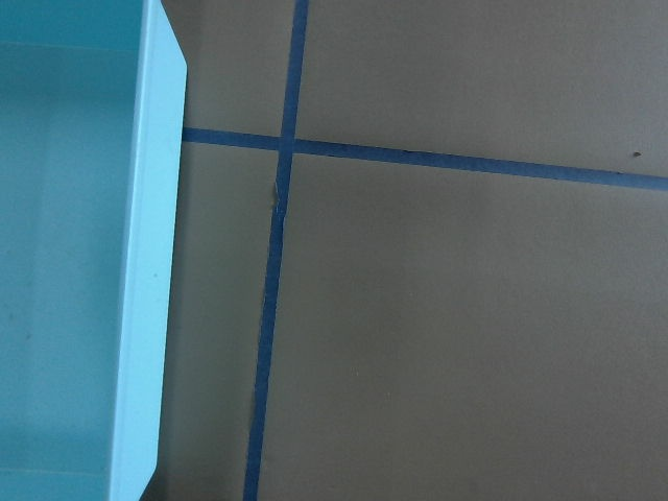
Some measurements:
Question: So is the spot at pixel <497, 415> further from the camera than 200 mm, would you say?
Answer: yes

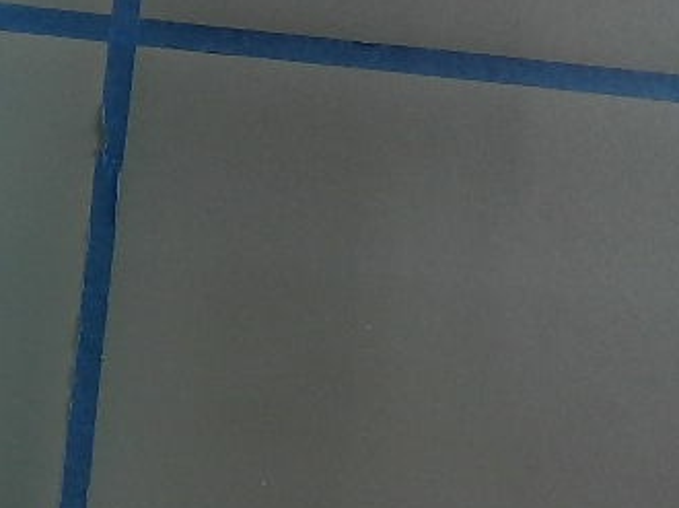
Question: So is the spot at pixel <579, 177> further from the camera than 200 mm, would you say?
Answer: yes

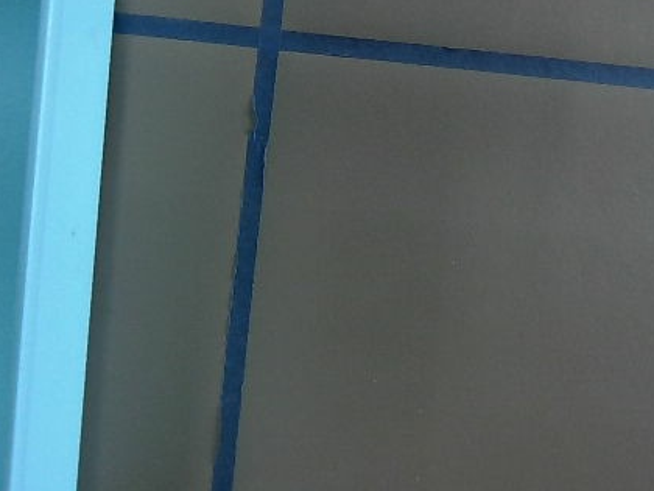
Question: So is the spot at pixel <391, 429> further from the camera than 210 mm, would you say?
Answer: yes

